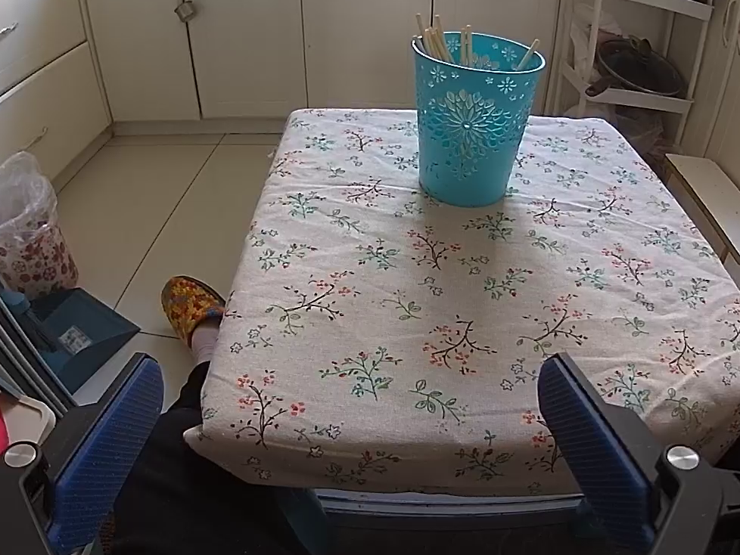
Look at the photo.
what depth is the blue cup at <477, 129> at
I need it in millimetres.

It's 426 mm away.

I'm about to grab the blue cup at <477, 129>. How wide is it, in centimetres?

About 11.3 cm.

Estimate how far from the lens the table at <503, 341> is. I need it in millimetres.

It's about 346 mm away.

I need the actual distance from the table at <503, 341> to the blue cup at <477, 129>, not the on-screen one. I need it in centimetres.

approx 20.0 cm

